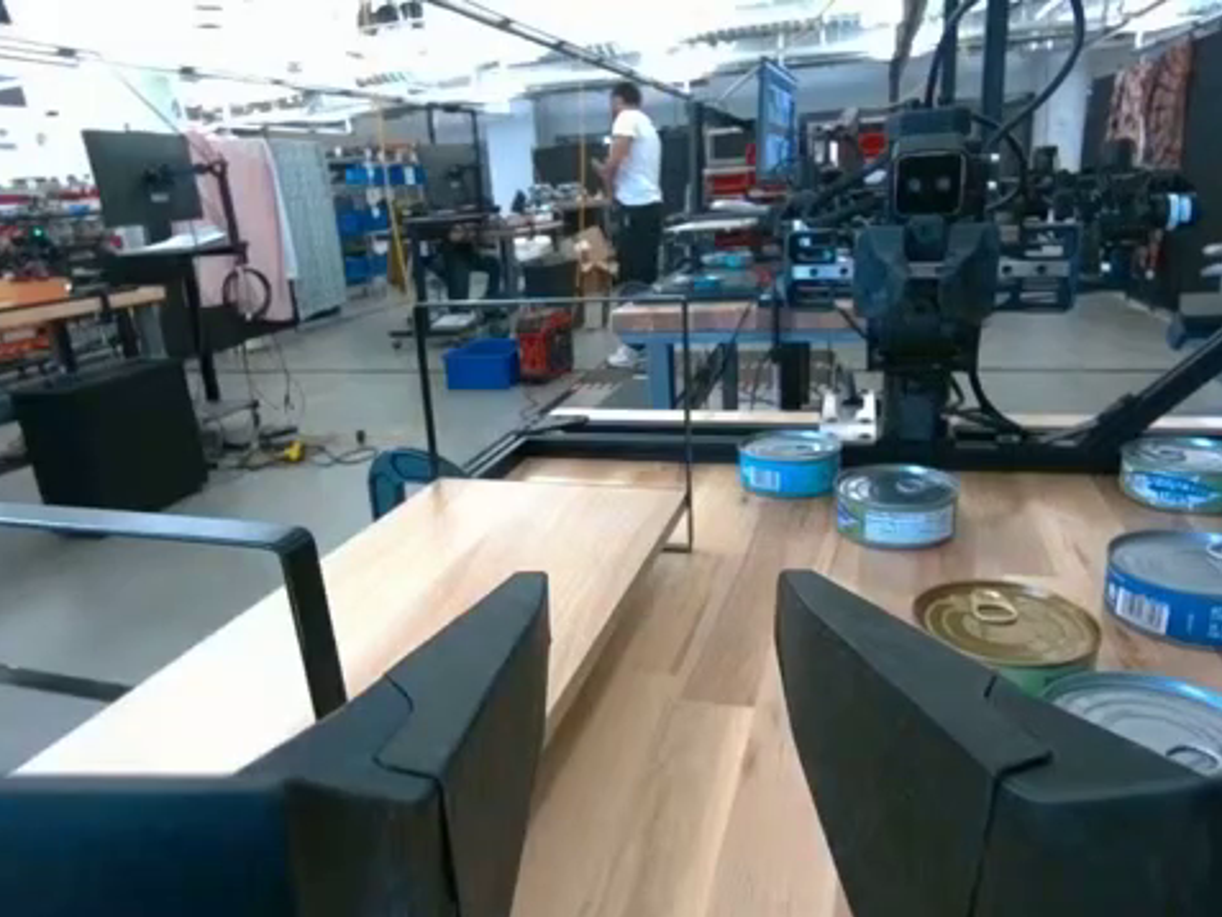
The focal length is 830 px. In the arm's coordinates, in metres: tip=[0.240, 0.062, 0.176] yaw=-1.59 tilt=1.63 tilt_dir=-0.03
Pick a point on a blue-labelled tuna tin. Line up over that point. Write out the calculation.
Blue-labelled tuna tin: at (1197, 587)
Going straight down, the gripper lands: below the picture
Error right in the picture ≈ 0.287 m
Error up in the picture ≈ 0.289 m
Picture right, in the arm's axes = (cos(yaw), sin(yaw)) = (cos(-1.59), sin(-1.59)) = (-0.019, -1.000)
Picture up, in the arm's axes = (-sin(yaw), cos(yaw)) = (1.000, -0.019)
Move = error right * picture right + error up * picture up = 0.287 * (-0.019, -1.000) + 0.289 * (1.000, -0.019) = (0.284, -0.292) m
New position = tip + move = (0.240, 0.062) + (0.284, -0.292) = (0.524, -0.230) m
Distance to move = sqrt(0.284^2 + (-0.292)^2) = 0.407 m
Lined up already (within 0.02 m)? 0.407 >= 0.02, so no
